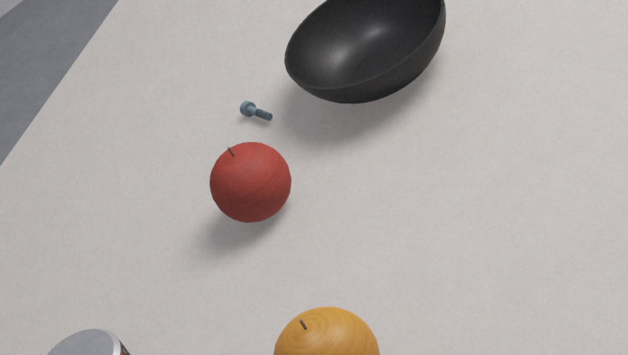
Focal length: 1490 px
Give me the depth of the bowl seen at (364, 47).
approx. 1.5 m
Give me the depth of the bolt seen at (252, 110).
approx. 1.5 m
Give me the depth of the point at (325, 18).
approx. 1.5 m
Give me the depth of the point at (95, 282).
approx. 1.4 m
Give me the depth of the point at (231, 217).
approx. 1.3 m
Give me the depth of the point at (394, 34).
approx. 1.5 m
